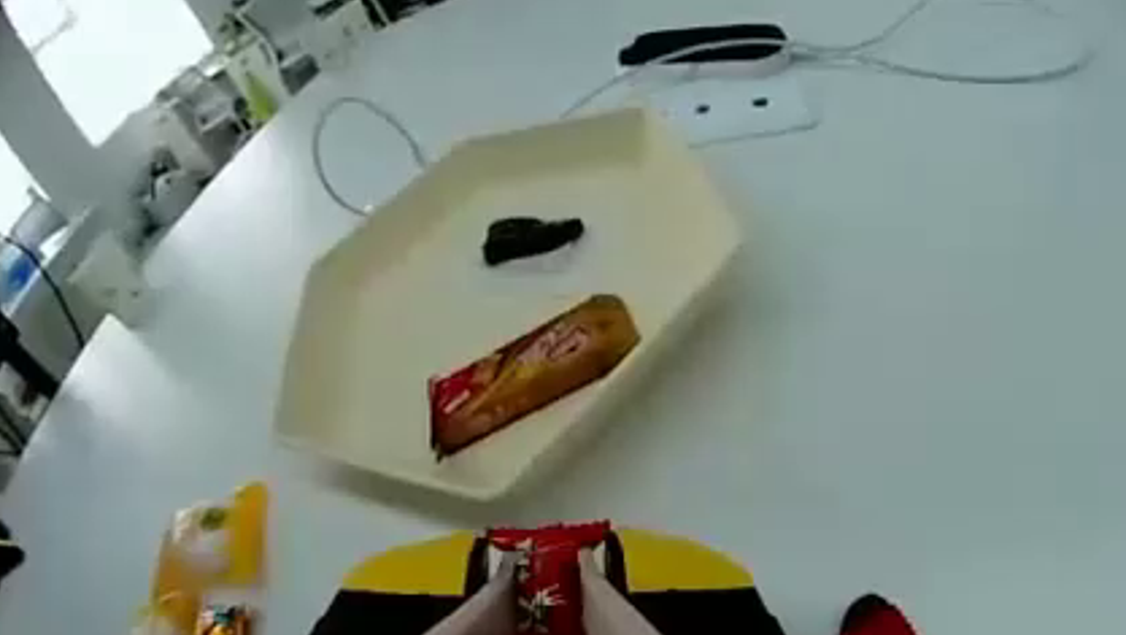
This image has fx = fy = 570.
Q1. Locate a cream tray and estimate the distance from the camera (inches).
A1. <673, 182>, 9.2 inches

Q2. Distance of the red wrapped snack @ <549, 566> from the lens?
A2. 3.9 inches.

